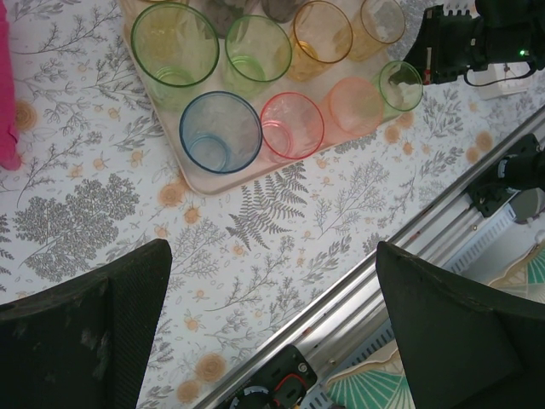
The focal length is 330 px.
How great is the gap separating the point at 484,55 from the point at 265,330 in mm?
463

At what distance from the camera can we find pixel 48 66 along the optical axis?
0.414 metres

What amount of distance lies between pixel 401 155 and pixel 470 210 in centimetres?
17.4

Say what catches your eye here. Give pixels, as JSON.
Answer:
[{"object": "blue glass", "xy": [221, 130]}, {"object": "pink glass", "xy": [291, 123]}]

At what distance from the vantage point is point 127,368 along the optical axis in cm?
10.5

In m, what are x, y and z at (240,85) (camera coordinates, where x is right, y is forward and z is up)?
(-0.037, 0.434, 0.156)

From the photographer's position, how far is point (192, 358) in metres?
0.450

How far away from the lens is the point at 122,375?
101 millimetres

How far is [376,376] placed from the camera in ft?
1.388

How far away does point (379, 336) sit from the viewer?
1.752 ft

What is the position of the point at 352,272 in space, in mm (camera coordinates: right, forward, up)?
(132, 526, -106)

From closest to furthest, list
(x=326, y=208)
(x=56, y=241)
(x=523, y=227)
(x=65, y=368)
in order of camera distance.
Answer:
1. (x=65, y=368)
2. (x=56, y=241)
3. (x=326, y=208)
4. (x=523, y=227)

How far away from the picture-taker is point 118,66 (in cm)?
43.8

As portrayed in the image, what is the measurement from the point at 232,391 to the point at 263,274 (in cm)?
16.7

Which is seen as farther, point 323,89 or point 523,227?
point 523,227

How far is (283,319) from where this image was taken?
0.489 metres

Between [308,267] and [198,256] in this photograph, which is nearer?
[198,256]

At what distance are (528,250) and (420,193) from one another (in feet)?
0.611
